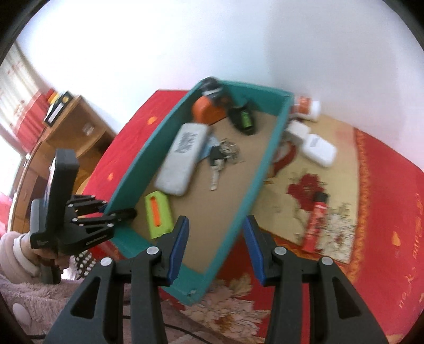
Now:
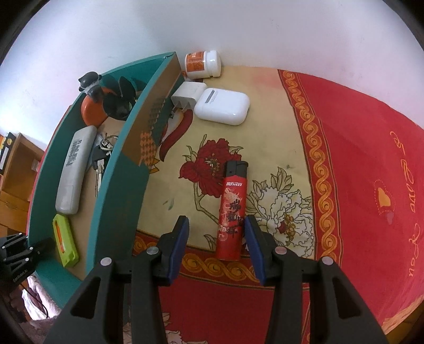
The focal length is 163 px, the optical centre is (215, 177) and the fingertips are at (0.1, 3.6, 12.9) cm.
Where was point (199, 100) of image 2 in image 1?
[306, 142]
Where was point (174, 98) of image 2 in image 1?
[288, 133]
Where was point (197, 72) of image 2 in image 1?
[303, 114]
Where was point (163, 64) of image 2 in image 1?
[287, 103]
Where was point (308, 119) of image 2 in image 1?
[365, 174]
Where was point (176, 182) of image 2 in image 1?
[283, 195]
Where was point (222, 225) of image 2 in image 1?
[310, 230]
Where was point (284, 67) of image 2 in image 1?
[358, 127]
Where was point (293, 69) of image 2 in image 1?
[364, 129]
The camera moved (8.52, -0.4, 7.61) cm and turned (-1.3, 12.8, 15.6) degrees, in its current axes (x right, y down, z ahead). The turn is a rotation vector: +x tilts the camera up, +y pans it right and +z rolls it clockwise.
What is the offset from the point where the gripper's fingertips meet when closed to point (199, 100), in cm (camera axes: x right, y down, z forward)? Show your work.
Same point in image 1: (306, 142)
Lens distortion: too large to triangulate
Estimated depth ≈ 16.0 cm
Right of the camera ≈ -1.7 cm
Down from the camera ≈ -8.2 cm
Offset = (right, down, depth) - fingertips = (-1.7, -8.2, 16.0) - (0.1, 3.6, 12.9) = (-1.8, -11.8, 3.1) cm
Between the fingers? no
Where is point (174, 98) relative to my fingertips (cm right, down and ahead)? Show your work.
Same point in image 1: (288, 133)
Lens distortion: too large to triangulate
Estimated depth ≈ 17.3 cm
Right of the camera ≈ -4.9 cm
Down from the camera ≈ -9.4 cm
Offset = (right, down, depth) - fingertips = (-4.9, -9.4, 17.3) - (0.1, 3.6, 12.9) = (-5.0, -13.0, 4.4) cm
Between the fingers? no
